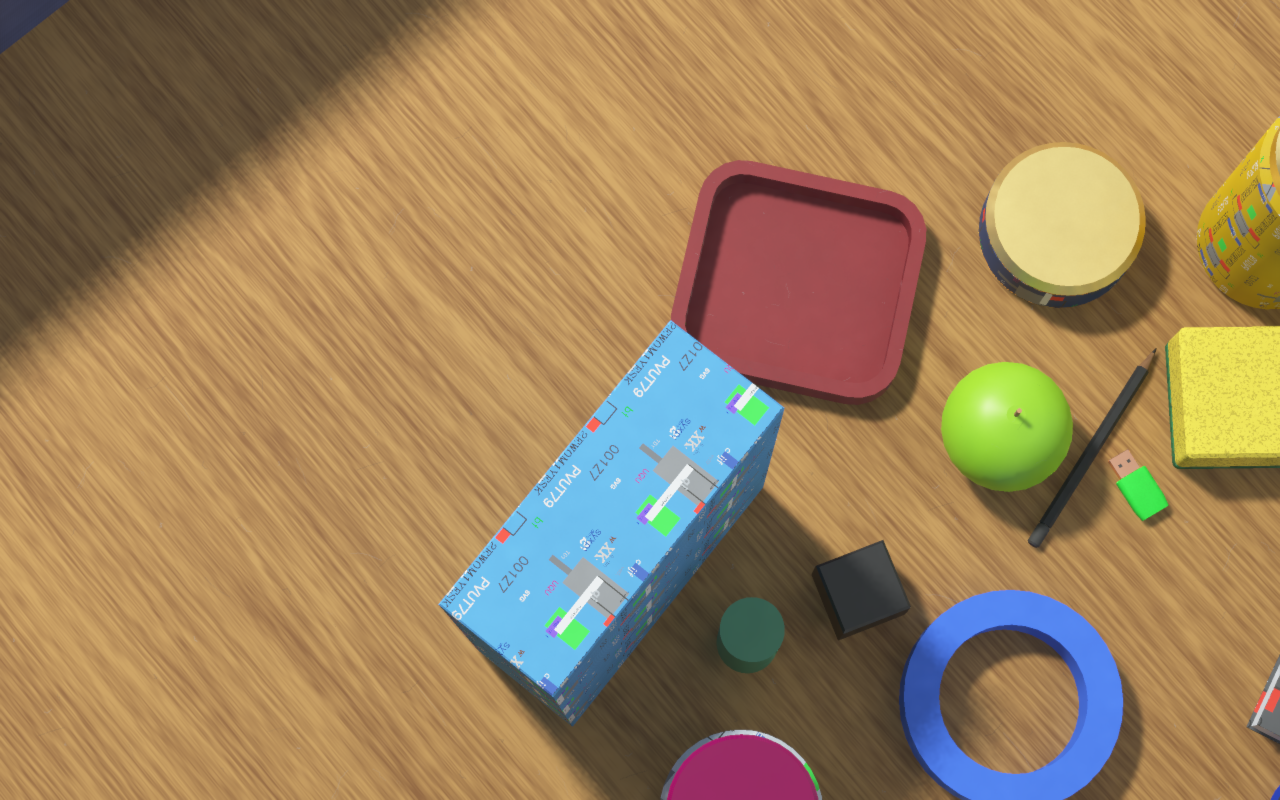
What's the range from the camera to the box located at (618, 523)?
956 mm

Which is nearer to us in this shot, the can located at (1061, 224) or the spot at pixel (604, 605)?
The spot at pixel (604, 605)

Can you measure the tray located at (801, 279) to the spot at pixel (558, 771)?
294 mm

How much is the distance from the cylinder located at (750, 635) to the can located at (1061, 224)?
279 mm

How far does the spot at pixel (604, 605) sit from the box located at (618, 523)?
36 mm

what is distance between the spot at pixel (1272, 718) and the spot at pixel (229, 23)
676 mm

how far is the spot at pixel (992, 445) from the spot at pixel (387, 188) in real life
359 mm

